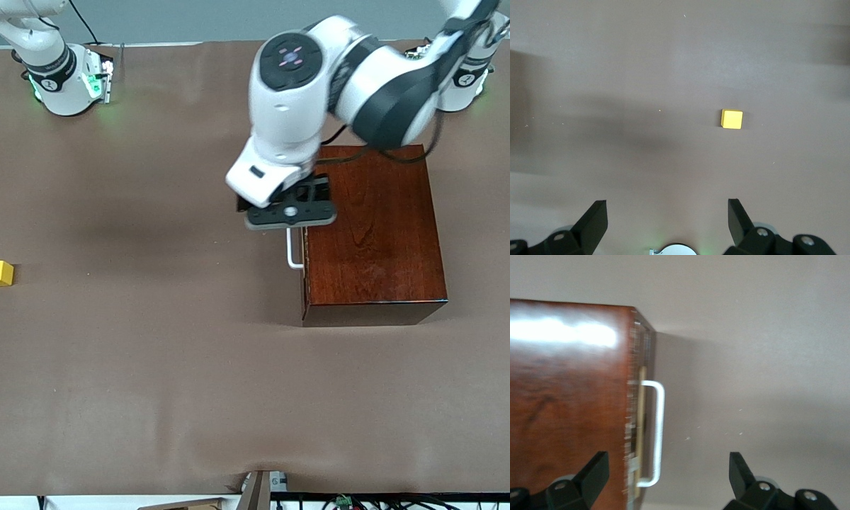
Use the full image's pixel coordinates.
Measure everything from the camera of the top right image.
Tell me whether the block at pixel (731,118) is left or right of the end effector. right
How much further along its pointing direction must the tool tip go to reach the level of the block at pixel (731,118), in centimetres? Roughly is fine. 42
